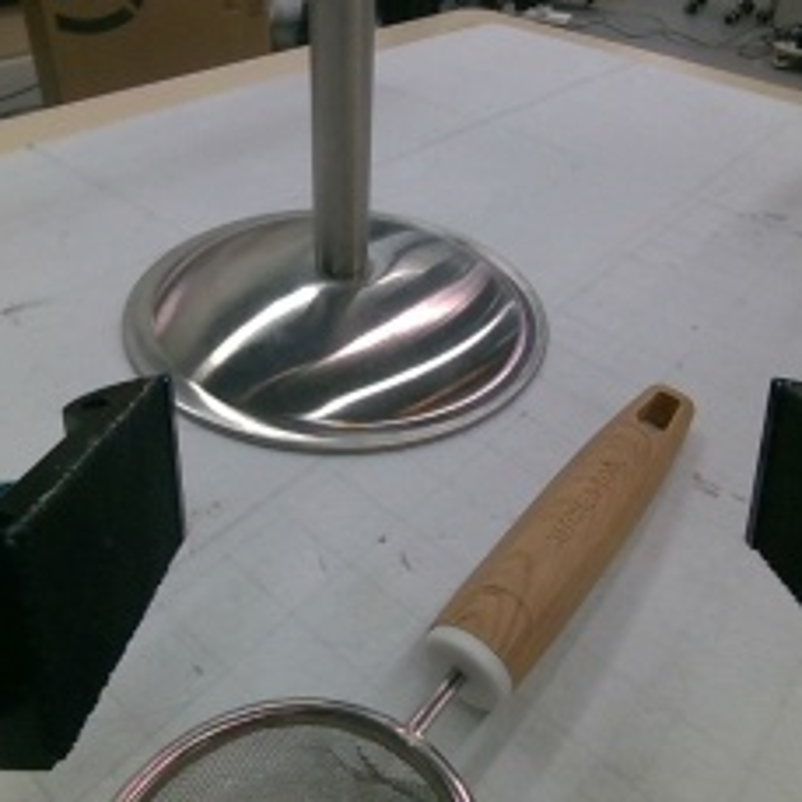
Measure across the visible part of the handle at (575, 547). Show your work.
Real size ≈ 2.2 cm
Edges: (530, 509), (605, 572)
Apparent size = √((605 − 530)² + (572 − 509)²) = 98 px
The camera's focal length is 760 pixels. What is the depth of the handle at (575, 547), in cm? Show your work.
Depth = focal length × real size / apparent size = 760 × 2.2 / 98 = 17.1 cm
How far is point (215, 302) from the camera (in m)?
0.264
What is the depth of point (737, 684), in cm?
17.1
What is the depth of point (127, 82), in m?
1.719
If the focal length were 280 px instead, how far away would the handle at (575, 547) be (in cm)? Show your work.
Depth = focal length × real size / apparent size = 280 × 2.2 / 98 = 6.3 cm
